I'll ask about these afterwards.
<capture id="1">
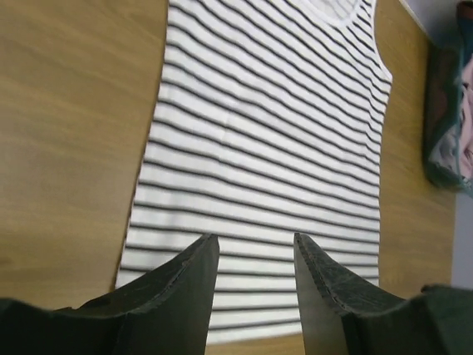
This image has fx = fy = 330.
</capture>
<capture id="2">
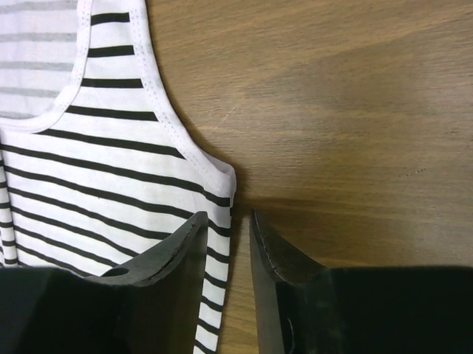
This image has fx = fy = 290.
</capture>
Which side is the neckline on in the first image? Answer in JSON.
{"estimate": "right"}
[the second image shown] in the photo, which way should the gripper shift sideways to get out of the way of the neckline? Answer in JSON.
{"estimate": "right"}
